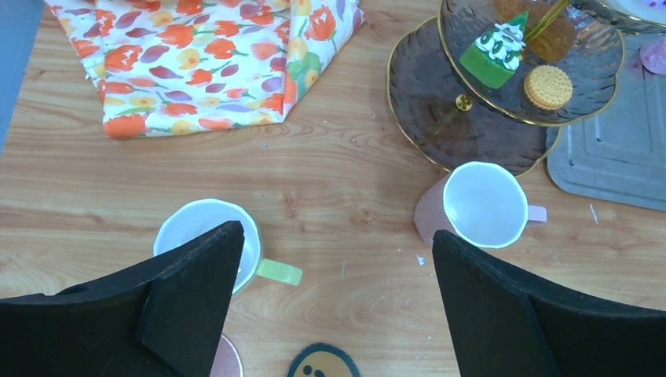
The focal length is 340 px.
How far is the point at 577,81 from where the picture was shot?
1.142 ft

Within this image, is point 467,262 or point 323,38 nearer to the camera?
point 467,262

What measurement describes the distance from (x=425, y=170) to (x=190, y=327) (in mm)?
374

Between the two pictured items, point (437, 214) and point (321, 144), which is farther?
point (321, 144)

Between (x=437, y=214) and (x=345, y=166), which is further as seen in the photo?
(x=345, y=166)

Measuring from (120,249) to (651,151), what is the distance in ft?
2.328

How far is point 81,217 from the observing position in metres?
0.367

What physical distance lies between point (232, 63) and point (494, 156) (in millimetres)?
362

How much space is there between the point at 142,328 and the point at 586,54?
44.1 centimetres

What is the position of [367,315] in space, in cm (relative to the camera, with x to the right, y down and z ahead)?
(3.2, 13.8, 37.9)

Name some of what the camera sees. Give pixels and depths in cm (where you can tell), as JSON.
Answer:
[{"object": "yellow-green mug", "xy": [196, 227]}, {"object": "green cake", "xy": [495, 51], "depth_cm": 30.8}, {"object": "orange biscuit", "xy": [547, 86], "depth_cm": 33.7}]

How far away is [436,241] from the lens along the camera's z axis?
14.4cm

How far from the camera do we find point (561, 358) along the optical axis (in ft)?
0.206

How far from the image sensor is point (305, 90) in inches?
16.90

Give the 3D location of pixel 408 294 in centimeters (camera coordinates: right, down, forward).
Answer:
(8.0, 11.9, 39.1)

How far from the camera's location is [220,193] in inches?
15.46

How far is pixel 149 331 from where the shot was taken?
0.254ft

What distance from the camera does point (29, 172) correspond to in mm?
372
